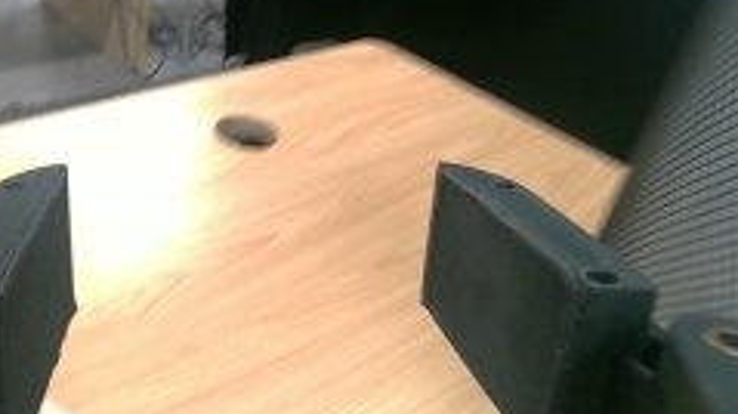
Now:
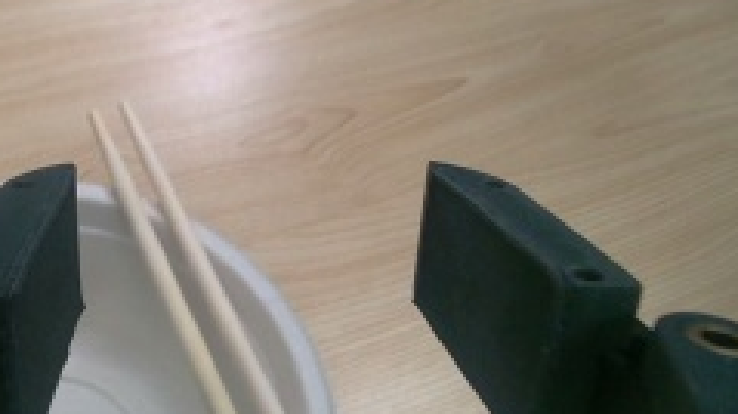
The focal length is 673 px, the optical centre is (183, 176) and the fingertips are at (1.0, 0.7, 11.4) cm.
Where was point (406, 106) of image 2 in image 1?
[227, 263]
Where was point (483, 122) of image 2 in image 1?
[289, 268]
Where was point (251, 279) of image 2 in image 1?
out of view
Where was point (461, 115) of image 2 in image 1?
[272, 265]
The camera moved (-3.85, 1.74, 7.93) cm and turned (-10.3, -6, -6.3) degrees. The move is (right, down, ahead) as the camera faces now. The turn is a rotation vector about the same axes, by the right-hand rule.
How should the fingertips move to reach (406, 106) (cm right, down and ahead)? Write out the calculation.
Same point in image 1: (227, 263)
Lens distortion: small
With the camera's turn undone = (227, 263) rotated by (10.3, 6, 6.3) degrees = (295, 150)
Shift in x = 295 - 406 = -111 px
Pixels from centre = 295 - 183 = 112 px
Depth = (focal length * move right - pixels from centre * move ahead) / shift = (673 * (-3.85) - 112 * 7.93) / (-111) = (-2591.05 - 888.16) / (-111) = -3479.21 / (-111) = 31.3 cm
Right of the camera = (x - centre x) * depth / focal length = (406 - 183) * 31.3 / 673 = 10.4 cm
Down from the camera = (y - centre y) * depth / focal length = (106 - 176) * 31.3 / 673 = -3.3 cm
From the fingertips = (right, down, depth) - fingertips = (10.4, -3.3, 31.3) - (1.0, 0.7, 11.4) = (9.4, -4.0, 19.9) cm
Between the fingers? no
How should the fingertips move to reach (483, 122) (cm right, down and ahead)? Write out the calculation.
Same point in image 1: (289, 268)
Lens distortion: small
With the camera's turn undone = (289, 268) rotated by (10.3, 6, 6.3) degrees = (357, 162)
Shift in x = 357 - 483 = -126 px
Pixels from centre = 357 - 183 = 174 px
Depth = (focal length * move right - pixels from centre * move ahead) / shift = (673 * (-3.85) - 174 * 7.93) / (-126) = (-2591.05 - 1379.82) / (-126) = -3970.87 / (-126) = 31.5 cm
Right of the camera = (x - centre x) * depth / focal length = (483 - 183) * 31.5 / 673 = 14.0 cm
Down from the camera = (y - centre y) * depth / focal length = (122 - 176) * 31.5 / 673 = -2.5 cm
From the fingertips = (right, down, depth) - fingertips = (14.0, -2.5, 31.5) - (1.0, 0.7, 11.4) = (13.0, -3.2, 20.1) cm
Between the fingers? no
